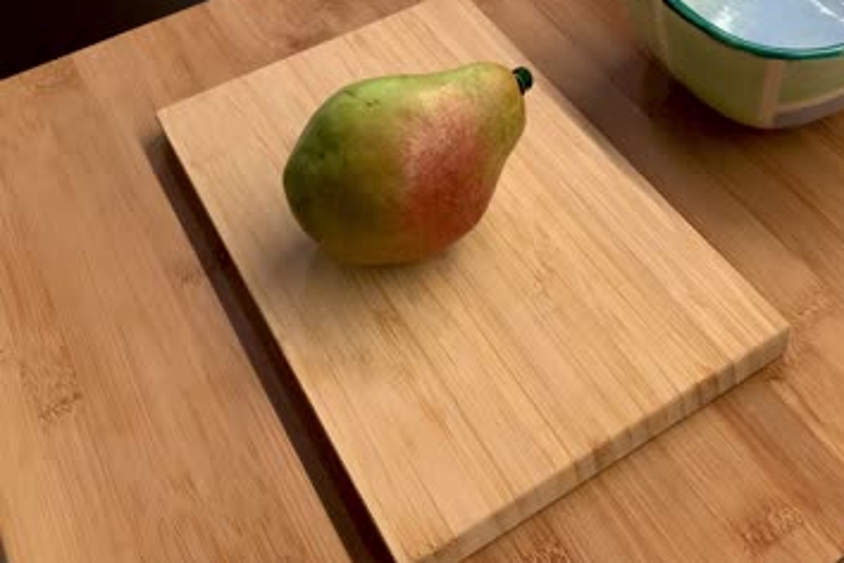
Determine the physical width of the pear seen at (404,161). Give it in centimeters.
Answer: It measures about 7cm.
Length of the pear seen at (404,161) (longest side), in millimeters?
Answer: Maybe 100mm.
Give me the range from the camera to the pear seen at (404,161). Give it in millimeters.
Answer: Close to 589mm.
